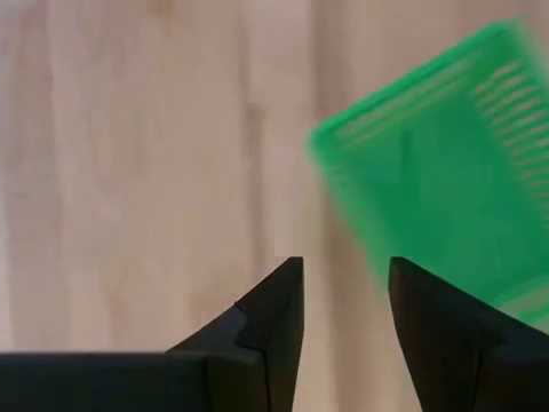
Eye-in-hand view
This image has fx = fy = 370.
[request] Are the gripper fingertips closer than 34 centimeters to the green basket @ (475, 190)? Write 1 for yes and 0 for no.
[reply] 1
